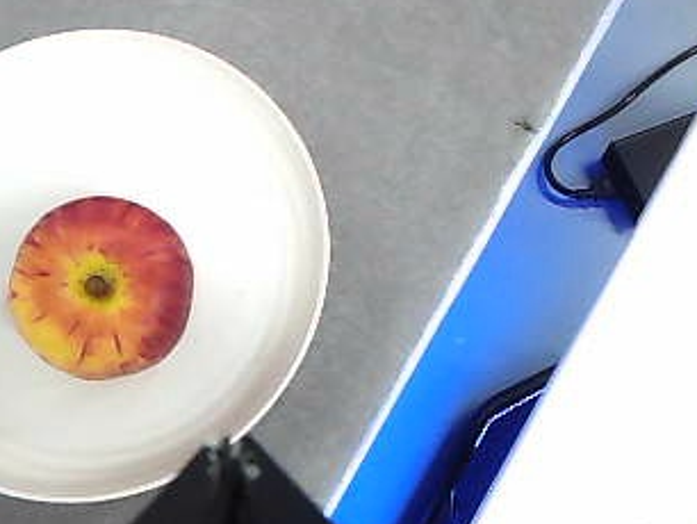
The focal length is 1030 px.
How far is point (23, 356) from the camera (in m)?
0.435
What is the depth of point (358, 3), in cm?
47.0
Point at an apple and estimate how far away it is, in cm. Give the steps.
Position in the image: (101, 290)
Edge pixels: (10, 288), (192, 288)
Size in the image = 192 - 10 = 182 px
Physical size ~ 7.3 cm
Distance = focal length * physical size / size in the image = 1030 * 7.3 / 182 = 41.3 cm
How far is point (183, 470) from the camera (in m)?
0.119
